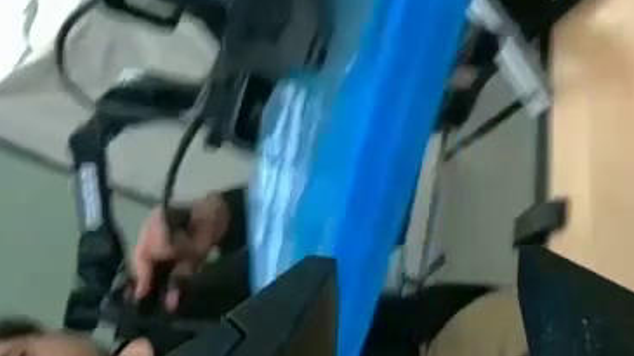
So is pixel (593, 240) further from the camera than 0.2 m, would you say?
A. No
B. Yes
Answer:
B.
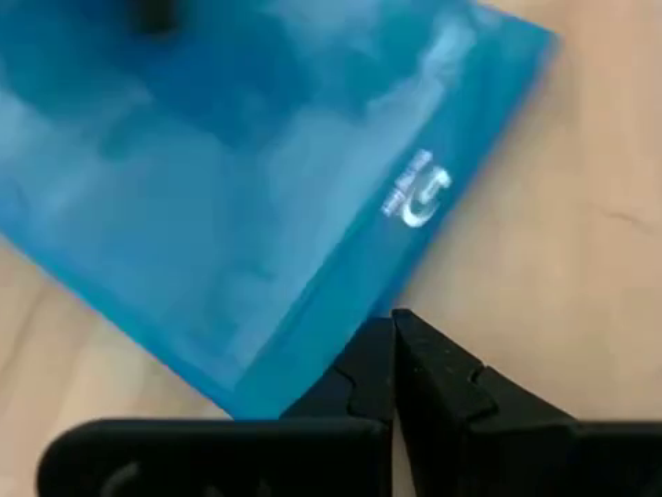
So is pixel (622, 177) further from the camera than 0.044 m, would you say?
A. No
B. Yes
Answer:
B.
